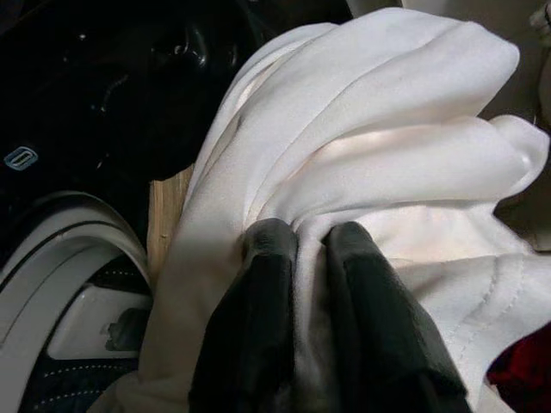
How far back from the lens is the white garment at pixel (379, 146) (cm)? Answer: 11.1
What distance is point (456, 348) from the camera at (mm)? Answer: 78
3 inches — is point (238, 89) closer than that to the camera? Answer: Nope.
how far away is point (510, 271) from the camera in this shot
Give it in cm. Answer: 7.8
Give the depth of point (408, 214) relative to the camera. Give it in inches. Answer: 4.3
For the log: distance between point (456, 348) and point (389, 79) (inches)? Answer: 3.2
